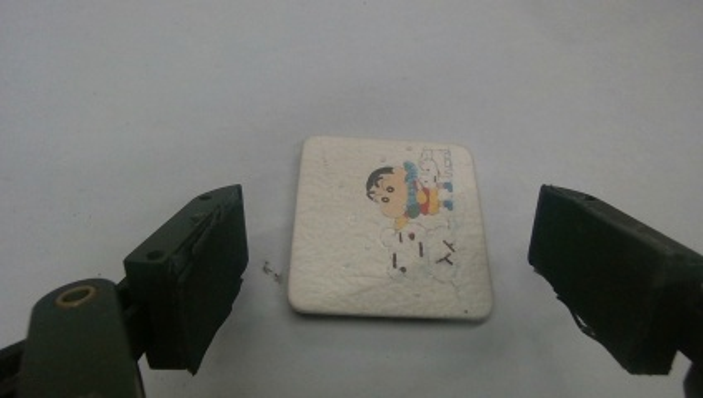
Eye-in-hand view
**Find out if pixel 483,88 is farther than 10 cm from the camera**
Yes.

**From this vantage point, how far off is pixel 460,48?**
15.5 cm.

**Does the camera see pixel 166,345 at a greater distance than pixel 67,60?**
No.

**Distance of pixel 662,218 from the lens?**
12.3 cm.

**Say the depth of pixel 155,57.**
14.3 cm.

**What's the depth to pixel 82,40?**
14.5 cm.

